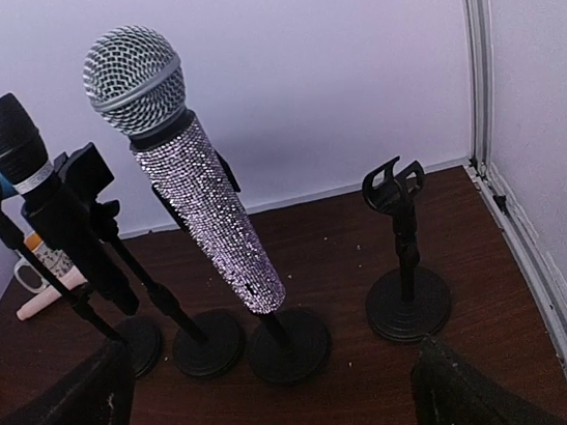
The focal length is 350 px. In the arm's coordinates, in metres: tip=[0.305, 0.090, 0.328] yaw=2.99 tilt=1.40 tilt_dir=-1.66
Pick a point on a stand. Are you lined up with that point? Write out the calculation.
Stand: at (407, 305)
Spot straight below the gripper: below the picture
Error right in the picture ≈ 0.079 m
Error up in the picture ≈ 0.190 m
Picture right, in the arm's axes = (cos(yaw), sin(yaw)) = (cos(2.99), sin(2.99)) = (-0.989, 0.151)
Picture up, in the arm's axes = (-sin(yaw), cos(yaw)) = (-0.151, -0.989)
Move = error right * picture right + error up * picture up = 0.079 * (-0.989, 0.151) + 0.190 * (-0.151, -0.989) = (-0.107, -0.176) m
Target = tip + move = (0.305, 0.090) + (-0.107, -0.176) = (0.198, -0.086) m
Distance to move = sqrt((-0.107)^2 + (-0.176)^2) = 0.206 m
Lined up (within 0.02 m)? 0.206 >= 0.02, so no
